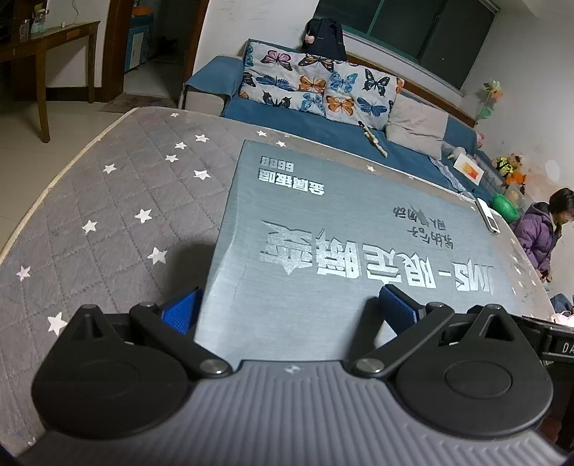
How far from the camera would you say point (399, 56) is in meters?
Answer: About 2.199 meters.
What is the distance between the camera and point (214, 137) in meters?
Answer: About 0.496 meters.
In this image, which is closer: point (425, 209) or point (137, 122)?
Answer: Point (425, 209).
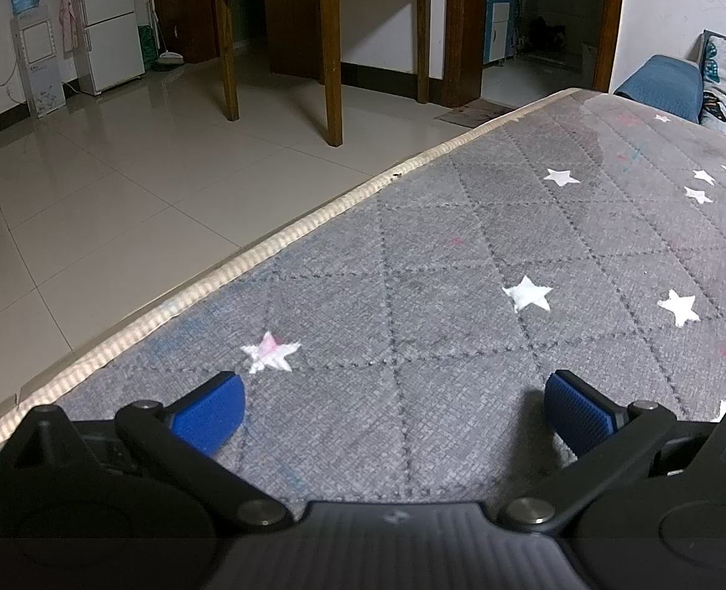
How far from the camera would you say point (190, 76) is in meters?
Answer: About 3.113 meters.
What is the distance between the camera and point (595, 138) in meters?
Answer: About 0.332 meters.
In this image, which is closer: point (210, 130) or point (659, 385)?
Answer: Point (659, 385).
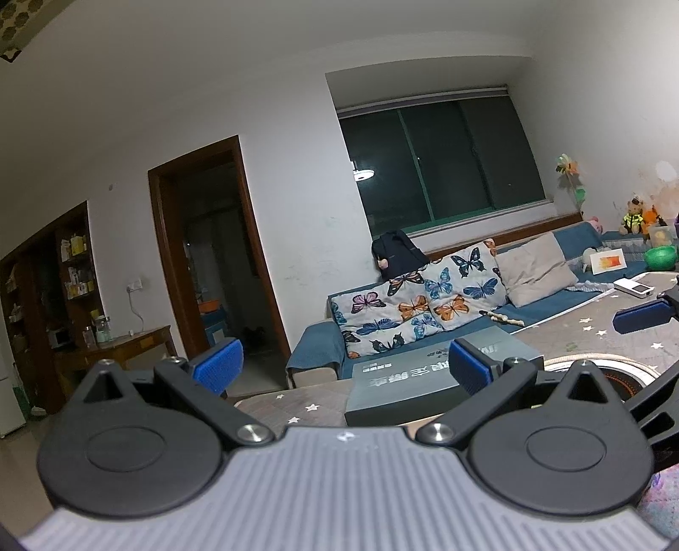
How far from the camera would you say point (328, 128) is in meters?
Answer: About 2.213 meters.
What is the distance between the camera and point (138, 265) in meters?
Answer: About 2.221 meters.
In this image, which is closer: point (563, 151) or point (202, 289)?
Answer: Point (563, 151).
